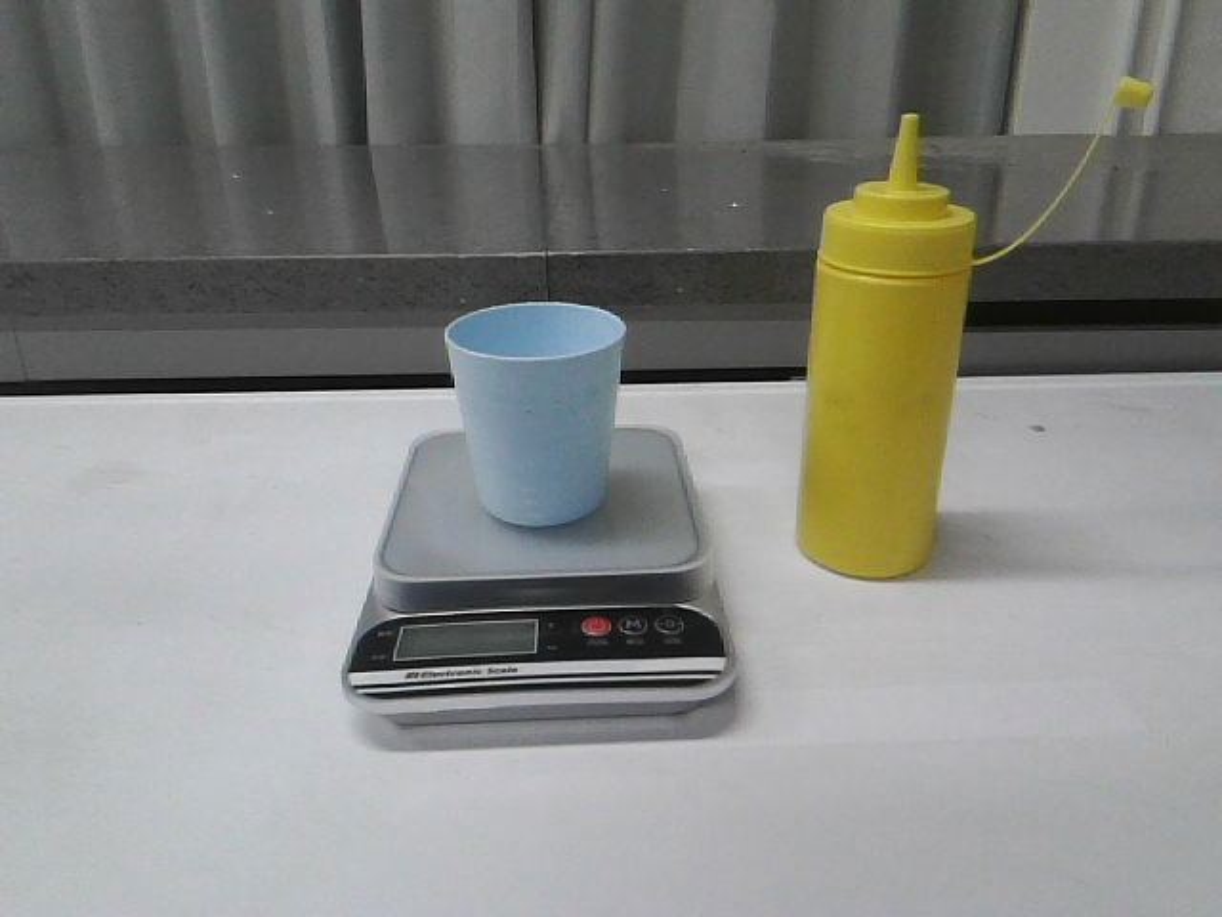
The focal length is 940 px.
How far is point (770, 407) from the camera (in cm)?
63.0
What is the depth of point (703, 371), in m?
0.676
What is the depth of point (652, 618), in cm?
37.1
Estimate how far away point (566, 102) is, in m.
1.181
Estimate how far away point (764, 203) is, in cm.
124.2
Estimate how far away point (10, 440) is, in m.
0.595
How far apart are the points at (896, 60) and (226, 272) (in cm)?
91.0
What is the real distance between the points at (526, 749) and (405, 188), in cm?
102.4
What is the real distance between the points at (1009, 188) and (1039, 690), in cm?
104.5
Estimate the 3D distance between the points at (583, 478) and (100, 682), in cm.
20.9
